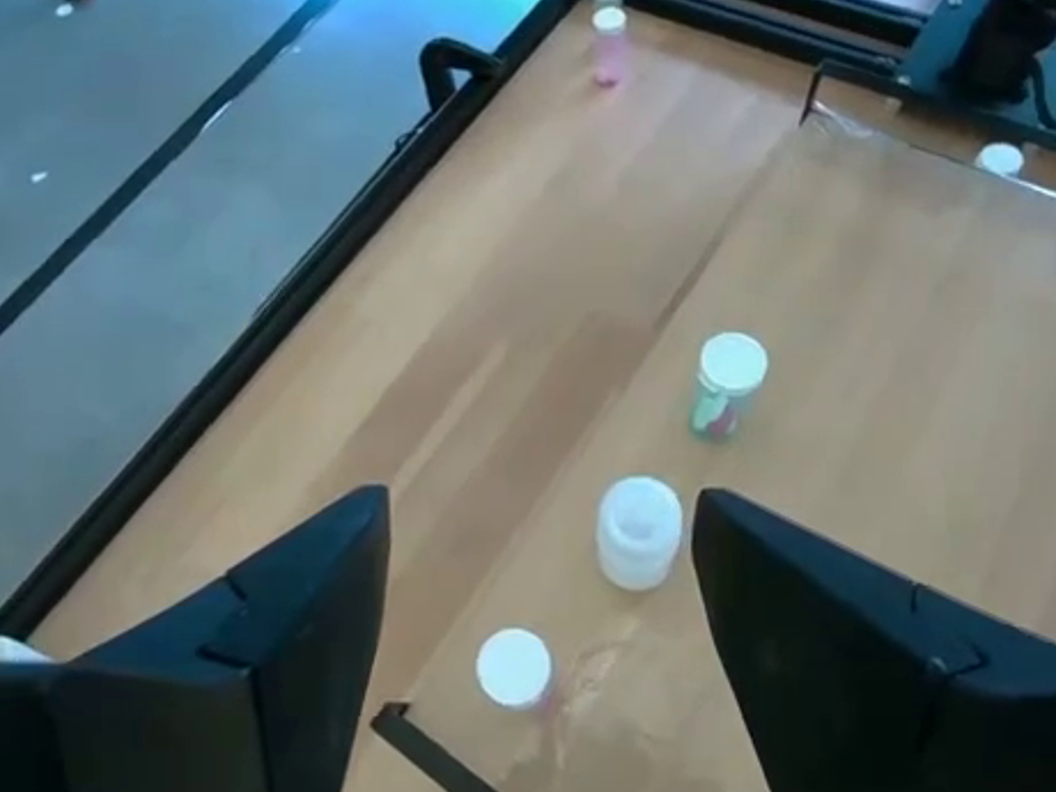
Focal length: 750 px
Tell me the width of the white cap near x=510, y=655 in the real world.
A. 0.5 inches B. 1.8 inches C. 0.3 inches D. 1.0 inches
D
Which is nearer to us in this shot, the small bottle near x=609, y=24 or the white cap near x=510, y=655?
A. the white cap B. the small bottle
A
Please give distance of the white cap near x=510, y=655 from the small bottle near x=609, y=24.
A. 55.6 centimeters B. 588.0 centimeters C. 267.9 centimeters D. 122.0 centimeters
A
